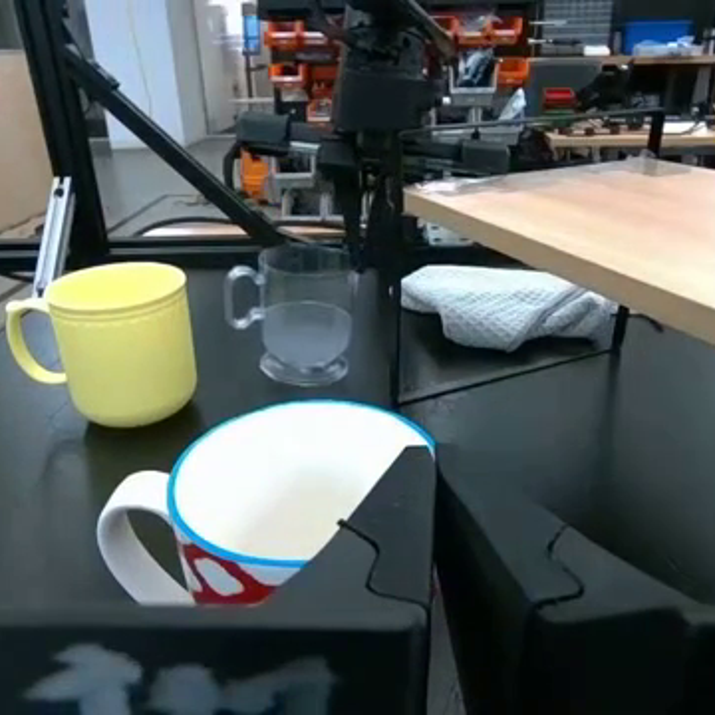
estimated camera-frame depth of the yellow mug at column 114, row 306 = 15 in
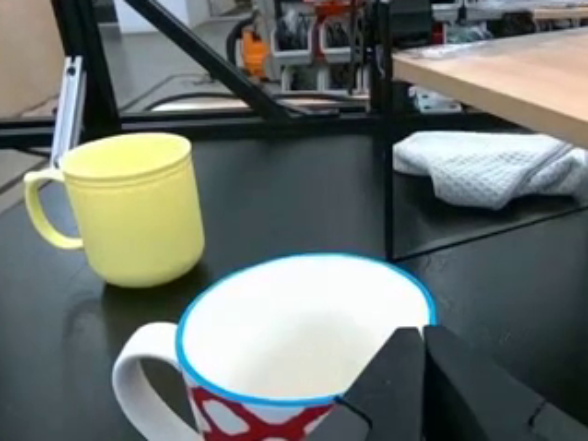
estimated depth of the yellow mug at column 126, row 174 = 15 in
